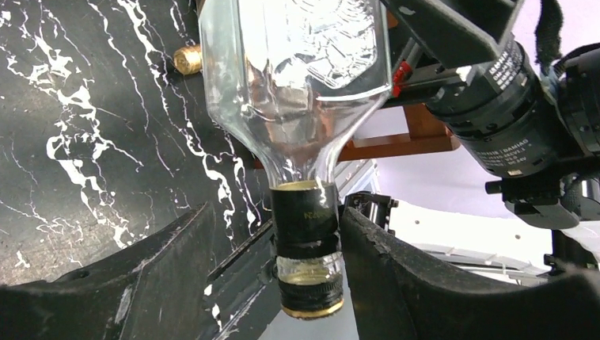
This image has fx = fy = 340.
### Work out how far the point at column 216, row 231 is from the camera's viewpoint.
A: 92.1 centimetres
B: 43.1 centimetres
B

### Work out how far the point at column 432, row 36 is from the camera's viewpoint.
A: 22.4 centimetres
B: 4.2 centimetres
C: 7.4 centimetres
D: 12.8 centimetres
D

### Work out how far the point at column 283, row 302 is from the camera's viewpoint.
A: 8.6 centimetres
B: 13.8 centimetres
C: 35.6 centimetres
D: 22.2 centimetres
B

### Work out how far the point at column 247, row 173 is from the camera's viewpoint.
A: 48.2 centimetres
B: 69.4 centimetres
A

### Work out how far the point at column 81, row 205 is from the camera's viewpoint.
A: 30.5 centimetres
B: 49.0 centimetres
A

